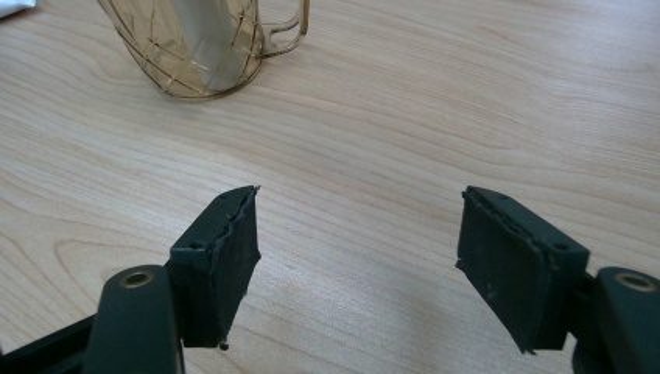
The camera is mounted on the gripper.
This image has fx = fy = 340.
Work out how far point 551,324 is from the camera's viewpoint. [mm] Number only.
69
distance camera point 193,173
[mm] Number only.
161
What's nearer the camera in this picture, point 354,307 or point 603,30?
point 354,307
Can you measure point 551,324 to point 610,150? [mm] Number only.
139
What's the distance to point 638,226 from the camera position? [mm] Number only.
142
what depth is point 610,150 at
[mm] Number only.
164
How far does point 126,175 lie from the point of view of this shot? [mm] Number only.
161
